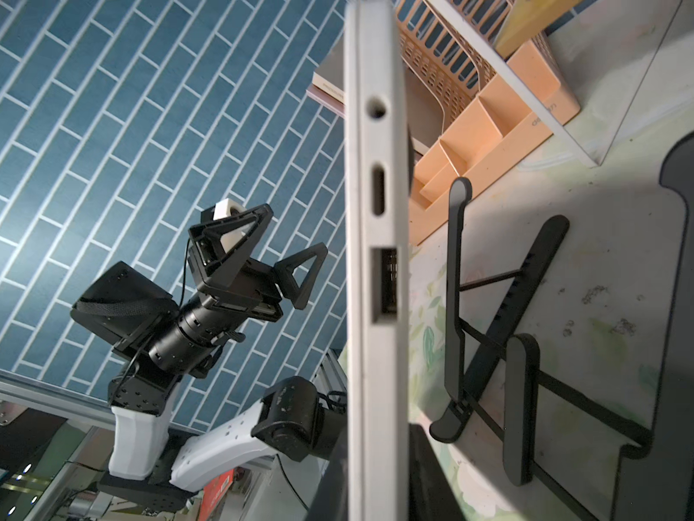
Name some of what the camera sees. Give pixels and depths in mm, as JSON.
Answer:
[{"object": "black folding stand", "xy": [508, 314], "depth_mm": 294}]

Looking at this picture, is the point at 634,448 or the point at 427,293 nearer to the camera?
the point at 634,448

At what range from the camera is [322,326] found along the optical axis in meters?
0.75

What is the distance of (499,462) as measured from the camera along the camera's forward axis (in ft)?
0.78

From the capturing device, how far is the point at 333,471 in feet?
0.24

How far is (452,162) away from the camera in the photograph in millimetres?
463

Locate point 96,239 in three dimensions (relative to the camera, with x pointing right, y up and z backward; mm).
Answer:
(-477, 36, -611)

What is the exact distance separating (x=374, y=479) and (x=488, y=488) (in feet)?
0.85

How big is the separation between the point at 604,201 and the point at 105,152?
2.596 feet

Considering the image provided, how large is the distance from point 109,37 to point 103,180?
0.24 metres

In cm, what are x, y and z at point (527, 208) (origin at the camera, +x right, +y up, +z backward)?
(23.3, 6.2, -35.8)

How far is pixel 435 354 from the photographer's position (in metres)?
0.38

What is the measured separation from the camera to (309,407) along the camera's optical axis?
40.3 centimetres

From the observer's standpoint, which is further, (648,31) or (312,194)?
(312,194)

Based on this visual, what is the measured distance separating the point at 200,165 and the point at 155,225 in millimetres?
146

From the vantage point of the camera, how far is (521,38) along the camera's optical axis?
22.9 cm

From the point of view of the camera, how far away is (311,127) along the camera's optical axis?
705mm
